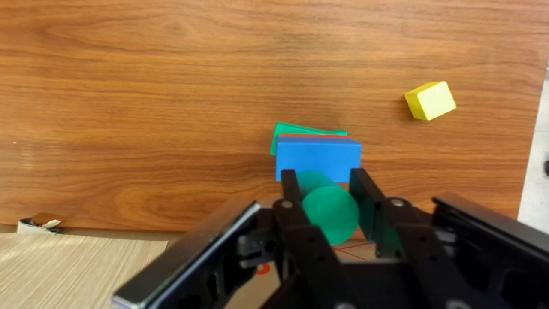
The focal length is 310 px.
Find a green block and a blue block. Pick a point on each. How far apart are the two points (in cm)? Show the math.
Green block: pixel (285, 128), depth ~ 27.7 cm
Blue block: pixel (328, 156), depth ~ 22.3 cm
Gap in the image plane ~ 3.8 cm
Depth gap = 27.7 - 22.3 = 5.4 cm
Straight-line distance = sqrt(gap in the image plane**2 + depth gap**2) = sqrt(3.8**2 + 5.4**2) = 6.6 cm
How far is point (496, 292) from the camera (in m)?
0.103
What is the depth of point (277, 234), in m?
0.116
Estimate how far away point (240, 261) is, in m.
0.119
